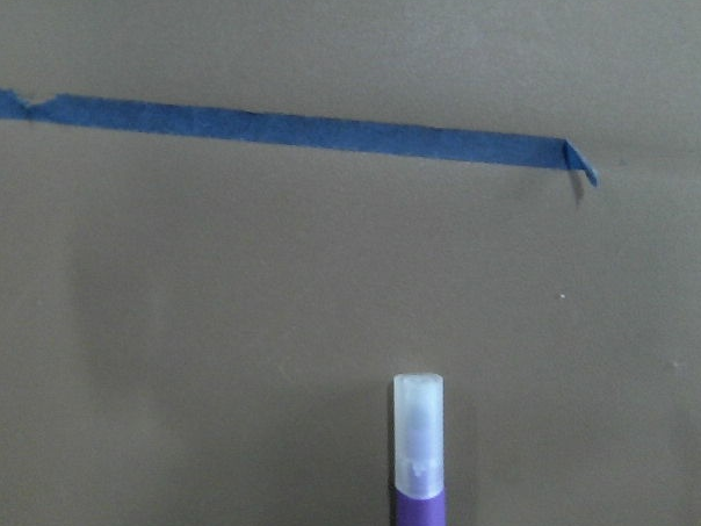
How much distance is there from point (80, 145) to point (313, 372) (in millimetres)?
108

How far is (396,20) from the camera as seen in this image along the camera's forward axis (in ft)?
0.571

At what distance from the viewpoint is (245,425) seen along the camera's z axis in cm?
18.1

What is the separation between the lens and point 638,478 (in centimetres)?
17.7

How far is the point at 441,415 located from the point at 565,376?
0.044 metres

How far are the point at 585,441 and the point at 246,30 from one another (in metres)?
0.175

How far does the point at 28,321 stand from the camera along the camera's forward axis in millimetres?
182

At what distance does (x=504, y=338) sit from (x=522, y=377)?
14 millimetres

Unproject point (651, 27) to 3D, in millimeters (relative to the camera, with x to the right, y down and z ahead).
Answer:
(97, -76, 171)

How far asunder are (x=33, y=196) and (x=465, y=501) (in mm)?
177

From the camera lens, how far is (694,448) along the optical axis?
176 mm

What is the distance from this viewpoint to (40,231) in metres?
0.181

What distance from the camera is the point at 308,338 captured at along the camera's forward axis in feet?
0.588

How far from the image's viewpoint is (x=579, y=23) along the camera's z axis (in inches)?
6.77

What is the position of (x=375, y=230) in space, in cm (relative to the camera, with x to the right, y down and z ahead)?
(0.8, -1.1, 17.7)

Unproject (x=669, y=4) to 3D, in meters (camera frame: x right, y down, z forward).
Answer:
(0.102, -0.083, 0.171)

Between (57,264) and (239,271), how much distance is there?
62 mm

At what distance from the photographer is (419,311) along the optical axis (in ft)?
0.582
